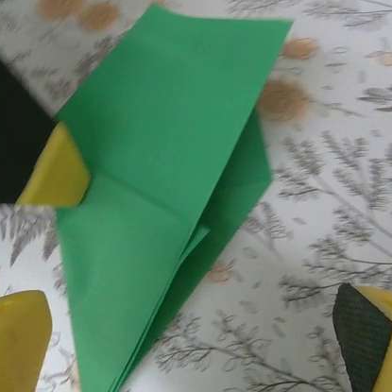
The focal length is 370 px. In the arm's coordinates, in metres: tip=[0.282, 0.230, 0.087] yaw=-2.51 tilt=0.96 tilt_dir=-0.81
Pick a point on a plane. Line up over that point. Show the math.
Plane: pixel (160, 175)
Going straight down, the gripper lands at: (226, 330)
Offset right in the image ≈ -0.025 m
Offset up in the image ≈ 0.066 m
Image right, in the arm's axes = (cos(yaw), sin(yaw)) = (cos(-2.51), sin(-2.51)) = (-0.807, -0.590)
Image up, in the arm's axes = (-sin(yaw), cos(yaw)) = (0.590, -0.807)
Move = offset right · image right + offset up · image up = -0.025 · (-0.807, -0.590) + 0.066 · (0.590, -0.807) = (0.059, -0.039) m
Target = tip + move = (0.282, 0.230) + (0.059, -0.039) = (0.341, 0.191) m
Distance to move = √(0.059² + (-0.039)²) = 0.071 m
Lined up before moving (within 0.02 m)? 0.071 ≥ 0.02, so no
